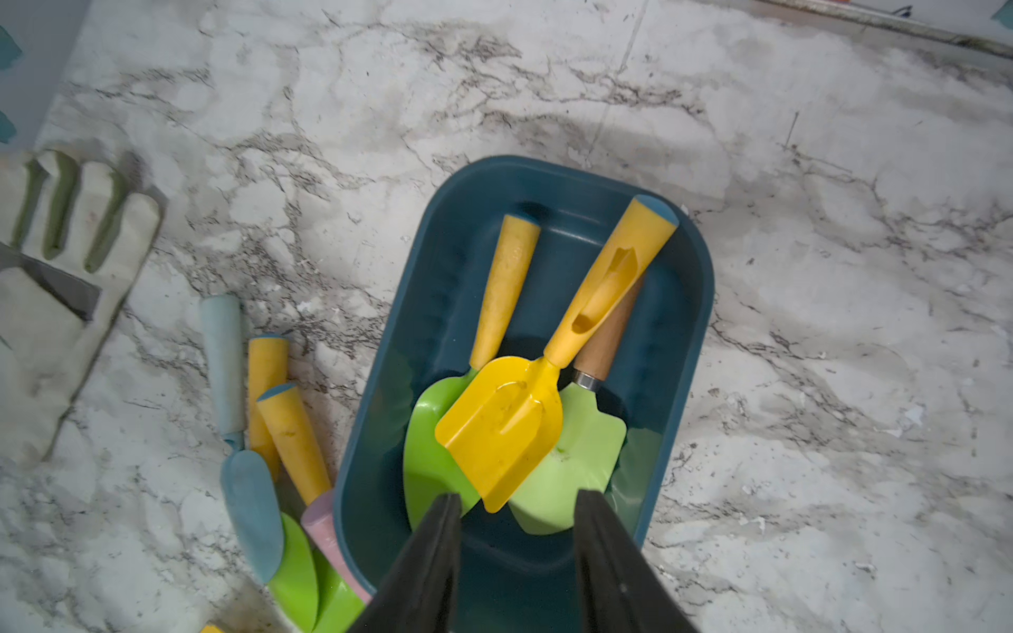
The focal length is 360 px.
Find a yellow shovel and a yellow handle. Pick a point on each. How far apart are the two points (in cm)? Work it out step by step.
Yellow shovel: pixel (501, 427), depth ≈ 21.6 cm
Yellow handle: pixel (649, 222), depth ≈ 17.7 cm
Difference across the image ≈ 13.0 cm
Depth difference = 21.6 - 17.7 = 3.9 cm
Distance = √(difference across the image² + depth difference²) = √(13.0² + 3.9²) = 13.6 cm
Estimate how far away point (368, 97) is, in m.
0.29
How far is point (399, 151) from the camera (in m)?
0.28
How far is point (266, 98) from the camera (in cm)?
30.6
